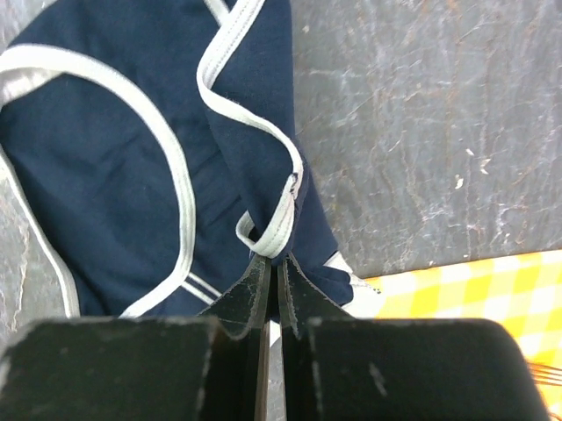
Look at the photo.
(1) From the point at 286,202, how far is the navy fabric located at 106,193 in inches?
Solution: 4.3 inches
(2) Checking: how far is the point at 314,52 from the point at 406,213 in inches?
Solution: 5.0 inches
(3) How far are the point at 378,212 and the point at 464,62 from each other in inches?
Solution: 4.5 inches
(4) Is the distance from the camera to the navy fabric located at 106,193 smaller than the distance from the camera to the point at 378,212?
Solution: yes
